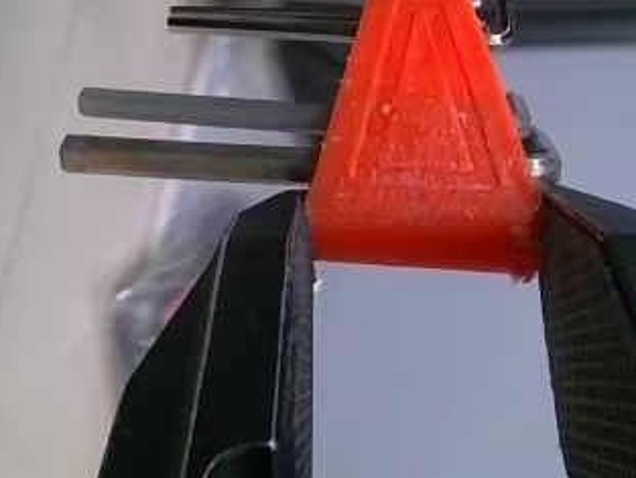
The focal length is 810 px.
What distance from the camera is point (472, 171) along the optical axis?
0.098 metres

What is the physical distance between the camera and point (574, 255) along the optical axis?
83 mm

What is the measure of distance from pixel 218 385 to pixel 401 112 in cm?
5.0

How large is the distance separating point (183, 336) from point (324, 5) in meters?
0.067

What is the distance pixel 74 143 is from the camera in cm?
10.8

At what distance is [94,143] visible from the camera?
0.355 feet

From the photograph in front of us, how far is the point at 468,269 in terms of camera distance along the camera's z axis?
99 millimetres

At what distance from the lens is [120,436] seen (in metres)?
0.066

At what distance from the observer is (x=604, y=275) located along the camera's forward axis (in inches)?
2.94

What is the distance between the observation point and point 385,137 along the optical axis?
4.00 inches

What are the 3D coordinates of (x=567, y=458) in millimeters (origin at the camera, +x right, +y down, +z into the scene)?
(26, 23, 87)

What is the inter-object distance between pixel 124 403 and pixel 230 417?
10 millimetres

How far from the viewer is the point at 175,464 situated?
0.062 metres

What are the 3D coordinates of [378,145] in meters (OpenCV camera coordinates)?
(0.008, -0.012, 0.101)

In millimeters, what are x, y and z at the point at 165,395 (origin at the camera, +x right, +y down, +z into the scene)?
(-13, 13, 68)
